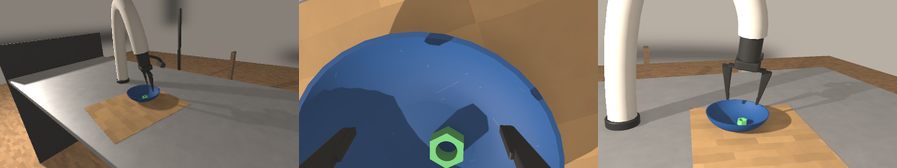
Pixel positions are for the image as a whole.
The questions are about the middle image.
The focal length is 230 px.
end effector to the bowl axial ... 5 cm.
